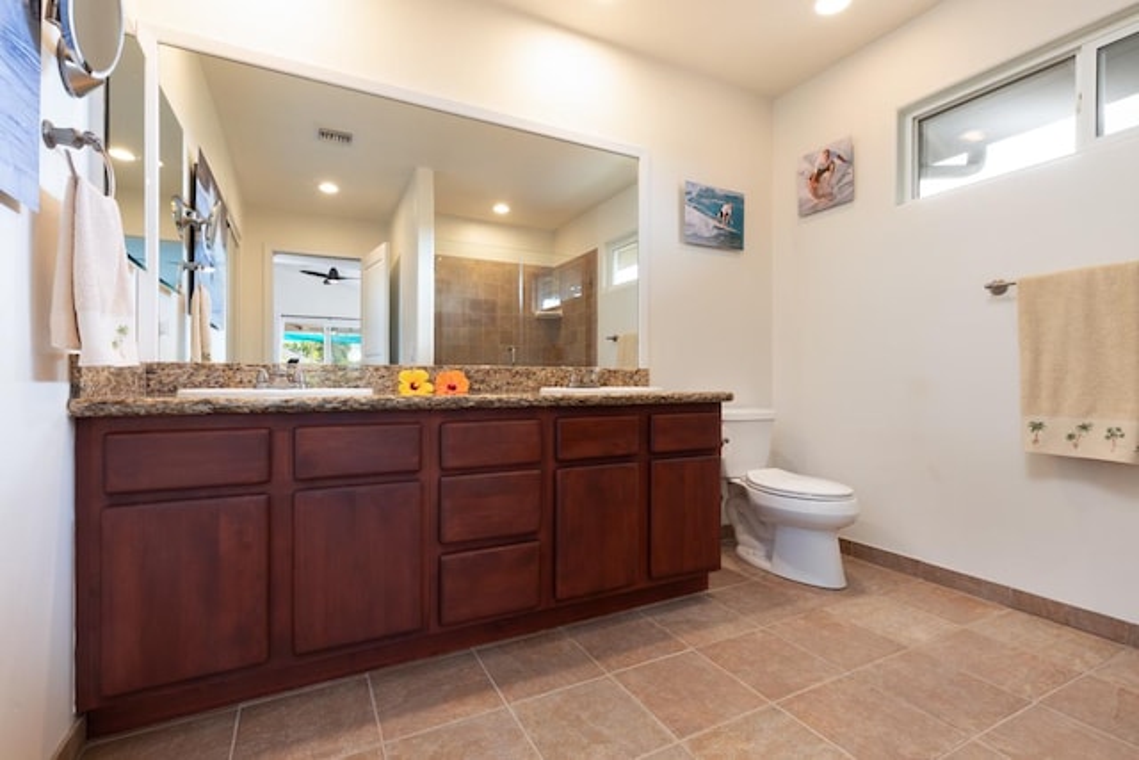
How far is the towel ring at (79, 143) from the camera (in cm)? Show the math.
Edge pixels: (42, 121), (115, 181)
Actual size ≈ 19.8 cm
Apparent size = √((115 − 42)² + (181 − 121)²) = 94 px
Focal length ≈ 520 px
Depth = focal length × actual size ÷ apparent size = 520 × 19.8 ÷ 94 = 109.5 cm
